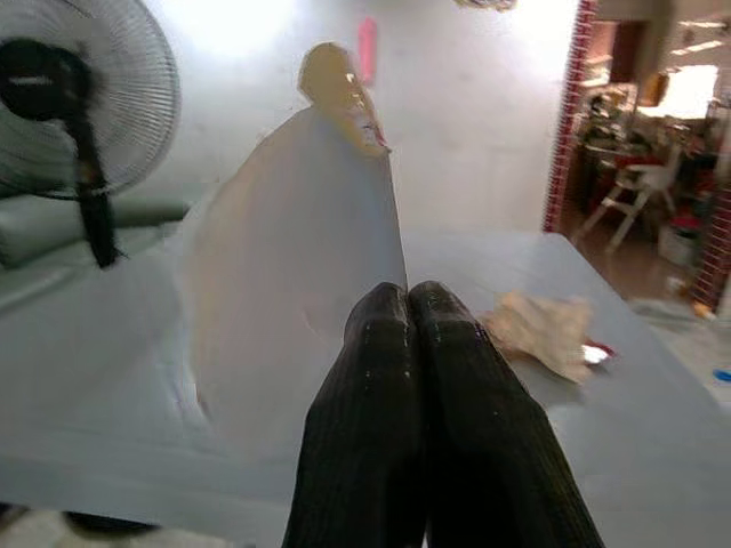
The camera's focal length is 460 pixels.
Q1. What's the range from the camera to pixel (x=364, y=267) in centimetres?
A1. 12.2 cm

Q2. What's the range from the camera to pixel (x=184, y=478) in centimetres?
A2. 31.3 cm

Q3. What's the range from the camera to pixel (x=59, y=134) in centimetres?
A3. 89.0 cm

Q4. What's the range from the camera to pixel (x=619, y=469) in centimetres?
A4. 33.5 cm

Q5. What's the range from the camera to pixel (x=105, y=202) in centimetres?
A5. 97.5 cm

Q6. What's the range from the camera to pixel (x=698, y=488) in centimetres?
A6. 32.2 cm

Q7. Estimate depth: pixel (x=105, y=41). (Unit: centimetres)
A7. 85.1 cm

